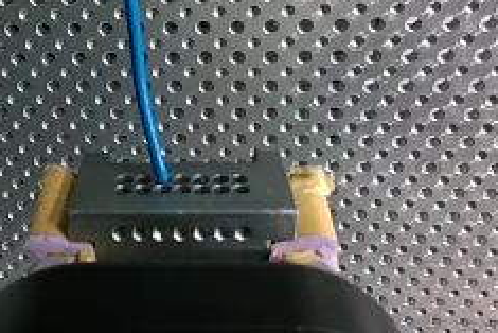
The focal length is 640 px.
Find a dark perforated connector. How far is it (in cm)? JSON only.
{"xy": [181, 213], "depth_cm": 11.3}
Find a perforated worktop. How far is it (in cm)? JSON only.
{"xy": [412, 37], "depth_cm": 36.9}
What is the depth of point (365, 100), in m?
0.393
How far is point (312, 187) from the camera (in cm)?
12.7
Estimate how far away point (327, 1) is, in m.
0.365
